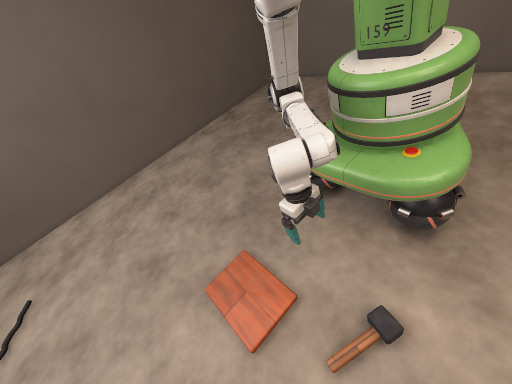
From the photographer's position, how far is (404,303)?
638 millimetres

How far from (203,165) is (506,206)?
1523 millimetres

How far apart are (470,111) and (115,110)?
221.4 cm

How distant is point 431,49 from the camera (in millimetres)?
594

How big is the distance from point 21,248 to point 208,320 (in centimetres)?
175.5

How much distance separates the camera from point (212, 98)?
83.74 inches

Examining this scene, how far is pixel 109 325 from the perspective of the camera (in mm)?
926

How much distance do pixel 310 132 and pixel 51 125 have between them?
6.061 ft

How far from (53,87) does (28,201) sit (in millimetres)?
806

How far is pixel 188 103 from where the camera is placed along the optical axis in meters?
2.005

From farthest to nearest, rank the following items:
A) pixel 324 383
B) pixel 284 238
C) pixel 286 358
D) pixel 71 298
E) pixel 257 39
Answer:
pixel 257 39
pixel 71 298
pixel 284 238
pixel 286 358
pixel 324 383

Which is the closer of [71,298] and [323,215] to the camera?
[323,215]

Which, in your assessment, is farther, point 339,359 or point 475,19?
point 475,19

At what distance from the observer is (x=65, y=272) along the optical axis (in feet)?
4.211

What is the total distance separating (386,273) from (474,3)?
4.845 feet

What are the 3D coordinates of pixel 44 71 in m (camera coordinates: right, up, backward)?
(-1.327, 0.756, -1.396)

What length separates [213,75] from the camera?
2057 mm

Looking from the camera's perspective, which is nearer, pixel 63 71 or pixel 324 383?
pixel 324 383

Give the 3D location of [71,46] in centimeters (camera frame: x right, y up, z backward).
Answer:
(-118.7, 93.6, -143.1)

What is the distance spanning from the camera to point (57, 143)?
5.088 feet

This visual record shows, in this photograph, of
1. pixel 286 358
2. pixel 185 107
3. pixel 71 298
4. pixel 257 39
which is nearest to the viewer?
pixel 286 358

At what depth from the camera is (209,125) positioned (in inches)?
84.97

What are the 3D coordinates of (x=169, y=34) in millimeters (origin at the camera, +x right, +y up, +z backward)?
(-675, 1229, -1736)
